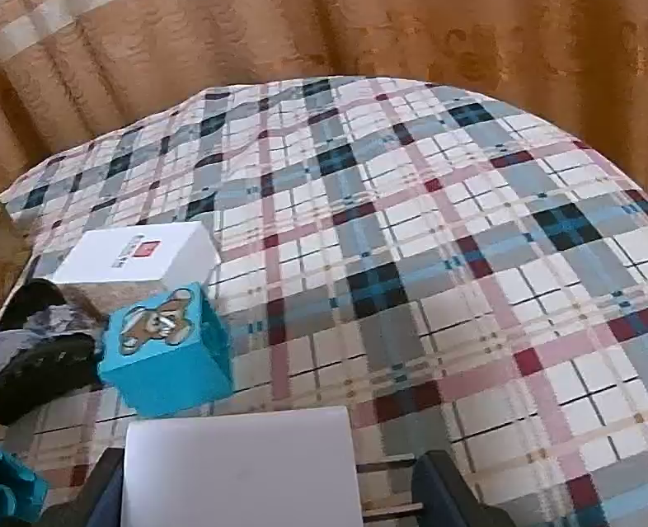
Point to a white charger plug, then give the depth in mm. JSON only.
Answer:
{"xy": [242, 494], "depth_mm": 95}

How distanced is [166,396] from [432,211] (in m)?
0.135

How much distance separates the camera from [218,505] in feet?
0.304

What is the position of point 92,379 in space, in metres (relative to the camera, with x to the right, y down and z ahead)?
(-0.098, 0.048, 0.195)

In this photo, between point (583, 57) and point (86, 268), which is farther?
point (583, 57)

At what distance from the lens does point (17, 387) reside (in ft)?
0.598

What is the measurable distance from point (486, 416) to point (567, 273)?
0.065 meters

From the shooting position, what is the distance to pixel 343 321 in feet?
0.619

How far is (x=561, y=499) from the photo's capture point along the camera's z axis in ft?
0.367

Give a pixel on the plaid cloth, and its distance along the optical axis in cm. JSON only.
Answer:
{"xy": [514, 334], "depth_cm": 15.8}

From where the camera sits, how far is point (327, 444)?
0.340 ft

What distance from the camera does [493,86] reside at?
0.557m

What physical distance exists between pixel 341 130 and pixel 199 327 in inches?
6.99

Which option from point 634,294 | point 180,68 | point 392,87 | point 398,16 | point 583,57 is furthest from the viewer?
point 583,57

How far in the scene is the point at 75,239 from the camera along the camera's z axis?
30.8cm

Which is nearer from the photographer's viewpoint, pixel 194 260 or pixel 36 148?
pixel 194 260

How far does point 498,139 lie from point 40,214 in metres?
0.332

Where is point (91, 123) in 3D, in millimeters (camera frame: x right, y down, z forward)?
(-238, -153, 477)

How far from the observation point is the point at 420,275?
194mm
